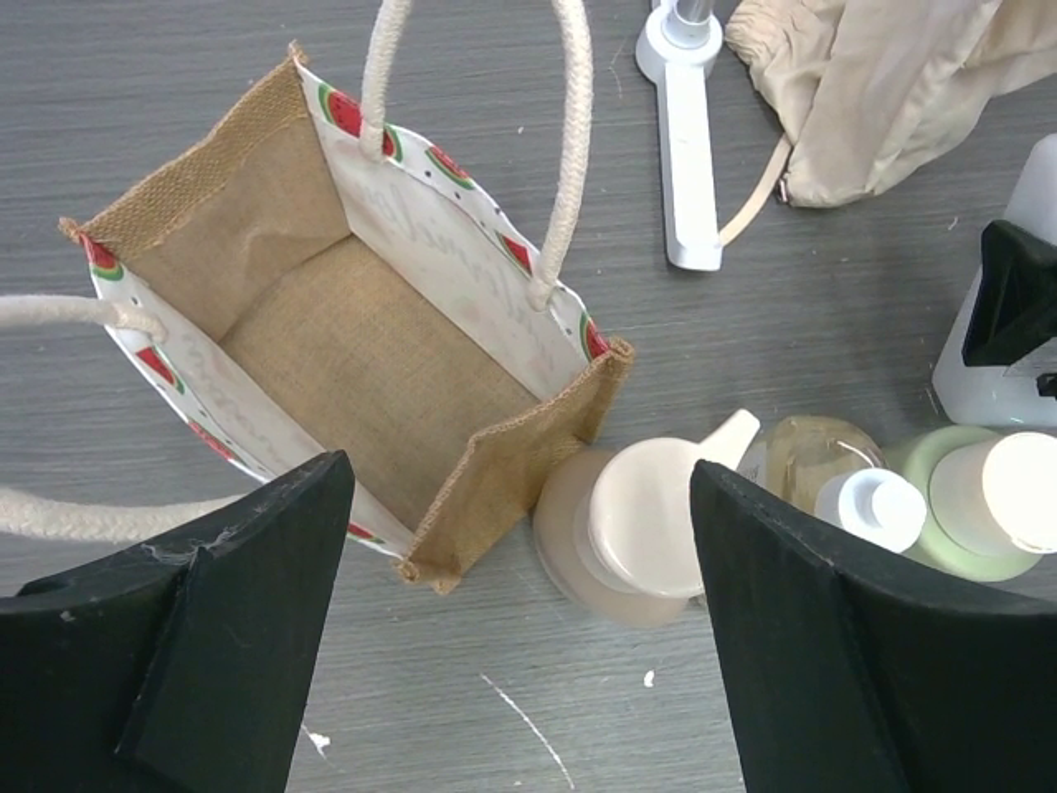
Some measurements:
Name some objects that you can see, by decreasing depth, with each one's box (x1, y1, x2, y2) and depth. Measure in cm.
- burlap tote bag: [0, 0, 633, 591], 42.7 cm
- beige cloth bag: [727, 0, 1057, 207], 39.0 cm
- beige plastic bottle: [738, 416, 884, 514], 26.0 cm
- clear bottle with white cap: [738, 416, 928, 553], 25.0 cm
- clear bottle with white cap: [887, 426, 1057, 582], 24.8 cm

